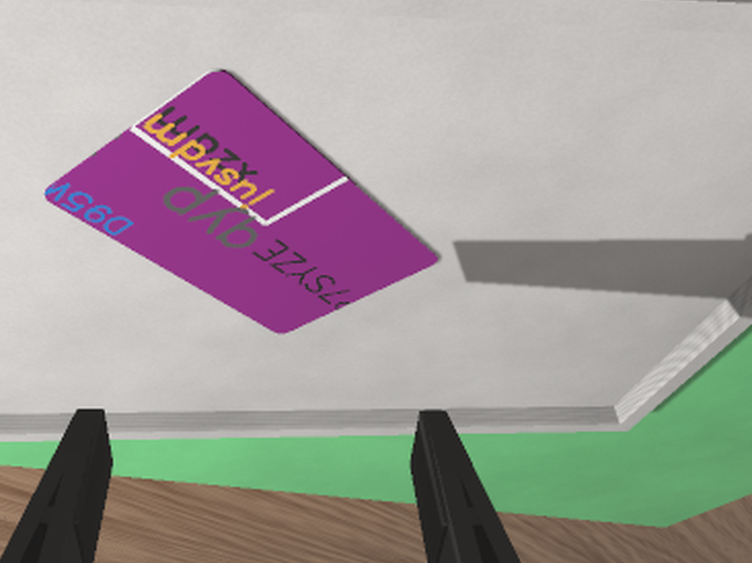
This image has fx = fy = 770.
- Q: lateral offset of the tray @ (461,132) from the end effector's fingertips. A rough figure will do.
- Right by 4 cm
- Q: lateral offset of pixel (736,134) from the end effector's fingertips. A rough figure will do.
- Right by 10 cm
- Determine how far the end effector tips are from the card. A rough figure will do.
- About 6 cm
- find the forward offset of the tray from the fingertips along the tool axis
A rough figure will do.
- About 5 cm
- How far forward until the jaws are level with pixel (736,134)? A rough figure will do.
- About 6 cm
